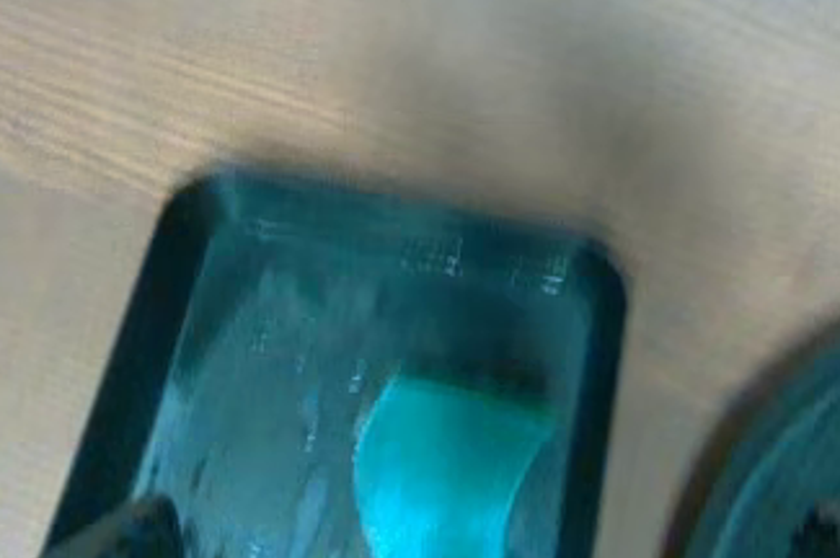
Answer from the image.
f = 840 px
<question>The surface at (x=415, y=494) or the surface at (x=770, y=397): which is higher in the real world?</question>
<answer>The surface at (x=415, y=494) is higher.</answer>
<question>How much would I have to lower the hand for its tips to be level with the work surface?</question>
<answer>The drop is 24.8 centimetres.</answer>
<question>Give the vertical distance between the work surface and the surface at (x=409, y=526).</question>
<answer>It's 2.8 centimetres up.</answer>
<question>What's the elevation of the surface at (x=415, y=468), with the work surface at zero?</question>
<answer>It's 2.9 centimetres up.</answer>
